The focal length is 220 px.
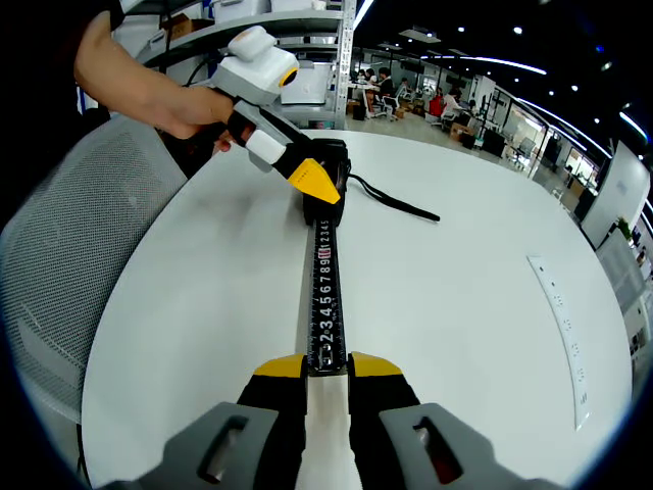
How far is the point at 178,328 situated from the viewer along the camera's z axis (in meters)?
0.146

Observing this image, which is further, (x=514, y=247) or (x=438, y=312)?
(x=514, y=247)

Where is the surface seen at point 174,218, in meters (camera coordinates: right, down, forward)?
(-0.217, -0.048, 0.243)

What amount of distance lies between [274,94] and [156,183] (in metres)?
0.247

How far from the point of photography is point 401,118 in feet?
13.214

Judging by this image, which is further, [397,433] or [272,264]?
[272,264]

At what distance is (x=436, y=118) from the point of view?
395.4 cm

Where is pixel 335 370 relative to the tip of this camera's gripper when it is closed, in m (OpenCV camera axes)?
(-0.001, 0.005, -0.015)

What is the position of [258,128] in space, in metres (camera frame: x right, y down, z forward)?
(-0.066, -0.115, 0.168)

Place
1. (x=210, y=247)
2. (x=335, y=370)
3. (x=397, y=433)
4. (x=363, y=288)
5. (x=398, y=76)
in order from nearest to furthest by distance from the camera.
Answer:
(x=397, y=433) → (x=335, y=370) → (x=363, y=288) → (x=210, y=247) → (x=398, y=76)

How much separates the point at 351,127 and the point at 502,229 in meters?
3.517

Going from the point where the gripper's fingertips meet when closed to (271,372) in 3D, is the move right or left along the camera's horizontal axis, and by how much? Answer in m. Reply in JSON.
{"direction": "left", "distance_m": 0.029}

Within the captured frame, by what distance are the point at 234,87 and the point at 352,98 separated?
14.693 ft

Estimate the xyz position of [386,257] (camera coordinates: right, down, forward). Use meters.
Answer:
(0.057, 0.005, 0.216)

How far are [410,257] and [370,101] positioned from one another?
4501mm

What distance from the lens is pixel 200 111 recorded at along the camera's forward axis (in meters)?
0.159

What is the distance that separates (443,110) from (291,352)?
5.604 m

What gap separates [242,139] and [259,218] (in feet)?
0.324

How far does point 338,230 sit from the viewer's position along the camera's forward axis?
0.785 feet

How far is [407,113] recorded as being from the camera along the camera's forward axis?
4.553 meters

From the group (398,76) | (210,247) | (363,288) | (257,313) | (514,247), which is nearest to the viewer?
(257,313)

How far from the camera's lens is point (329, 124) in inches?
35.39

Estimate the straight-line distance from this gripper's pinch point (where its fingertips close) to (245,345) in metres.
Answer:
0.073

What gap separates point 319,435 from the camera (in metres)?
0.105

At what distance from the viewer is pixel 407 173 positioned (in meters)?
0.359

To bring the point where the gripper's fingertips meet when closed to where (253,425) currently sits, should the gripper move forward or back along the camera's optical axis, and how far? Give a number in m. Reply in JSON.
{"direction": "back", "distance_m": 0.078}

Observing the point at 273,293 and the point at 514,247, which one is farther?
the point at 514,247
